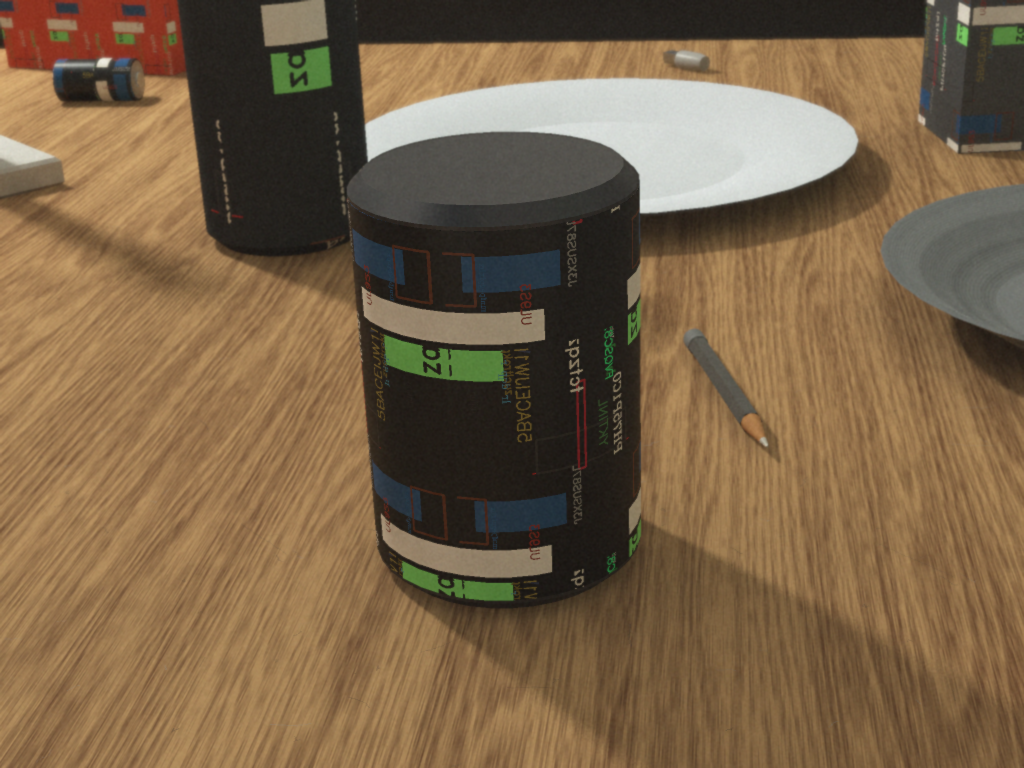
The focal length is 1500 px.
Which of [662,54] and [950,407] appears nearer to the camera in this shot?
[950,407]

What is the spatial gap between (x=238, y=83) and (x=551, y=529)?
31.4cm

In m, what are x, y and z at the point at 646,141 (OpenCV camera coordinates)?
(0.071, -0.128, 0.789)

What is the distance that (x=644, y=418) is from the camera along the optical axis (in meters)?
0.492

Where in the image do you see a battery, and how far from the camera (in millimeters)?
(98, 79), 922 millimeters

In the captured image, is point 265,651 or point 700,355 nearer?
point 265,651

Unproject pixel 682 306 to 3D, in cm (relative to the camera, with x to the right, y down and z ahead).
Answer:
(6.6, -3.0, 58.2)

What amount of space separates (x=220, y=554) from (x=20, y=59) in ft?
2.358

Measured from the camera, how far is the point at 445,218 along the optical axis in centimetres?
34.7

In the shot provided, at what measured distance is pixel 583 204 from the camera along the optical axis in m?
0.352

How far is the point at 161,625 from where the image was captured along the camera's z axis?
0.390 meters

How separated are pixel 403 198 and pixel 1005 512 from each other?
199mm

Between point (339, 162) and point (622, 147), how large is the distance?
0.628ft

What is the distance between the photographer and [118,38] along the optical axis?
100.0cm

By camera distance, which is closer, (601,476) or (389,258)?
(389,258)

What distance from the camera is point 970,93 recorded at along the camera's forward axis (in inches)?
29.38

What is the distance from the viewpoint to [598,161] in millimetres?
376

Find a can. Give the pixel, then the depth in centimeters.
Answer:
(501, 362), 35.8 centimeters

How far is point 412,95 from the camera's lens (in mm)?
921
